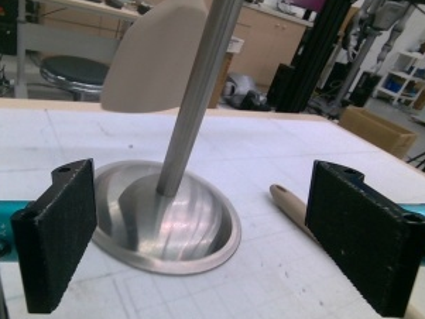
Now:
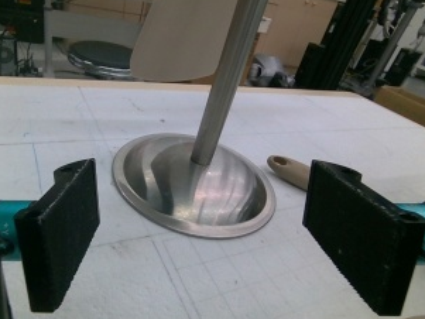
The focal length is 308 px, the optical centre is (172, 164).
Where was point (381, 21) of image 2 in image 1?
[345, 46]
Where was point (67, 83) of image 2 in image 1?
[33, 106]
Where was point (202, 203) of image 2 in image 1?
[167, 237]
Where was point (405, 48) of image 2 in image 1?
[367, 71]
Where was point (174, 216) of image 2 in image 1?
[137, 252]
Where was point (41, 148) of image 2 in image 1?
[0, 178]
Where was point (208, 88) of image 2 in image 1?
[178, 109]
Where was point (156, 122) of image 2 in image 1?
[124, 147]
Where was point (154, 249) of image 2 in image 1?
[114, 289]
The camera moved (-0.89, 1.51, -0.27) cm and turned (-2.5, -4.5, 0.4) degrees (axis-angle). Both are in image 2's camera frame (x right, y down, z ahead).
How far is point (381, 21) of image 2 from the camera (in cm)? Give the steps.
In image 1: (345, 46)
Lens distortion: small
With the camera's turn undone = (345, 46) rotated by (2.5, 4.5, -0.4) degrees = (381, 23)
Parallax in y = 23 − 21 = 2 px, too small to triangulate
Estimated depth ≈ 321.5 cm
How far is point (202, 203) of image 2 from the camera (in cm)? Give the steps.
In image 1: (167, 237)
Lens distortion: small
With the camera's turn undone = (167, 237) rotated by (2.5, 4.5, -0.4) degrees = (192, 223)
Parallax in y = 223 − 203 = 20 px
Pixels from centre = 223 − 164 = 59 px
Depth = (focal length × move down − pixels from centre × move ahead) / parallax = (308 × 1.51 − 59 × (-0.27)) / 20 = (465.08 − (-15.93)) / 20 = 481.01 / 20 = 24.1 cm
